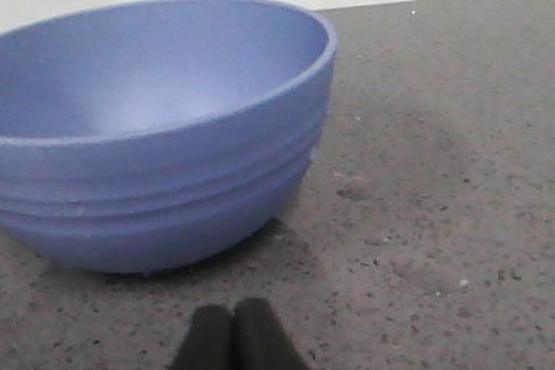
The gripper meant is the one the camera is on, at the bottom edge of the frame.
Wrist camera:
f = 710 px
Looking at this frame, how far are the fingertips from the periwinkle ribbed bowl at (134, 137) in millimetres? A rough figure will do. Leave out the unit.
94
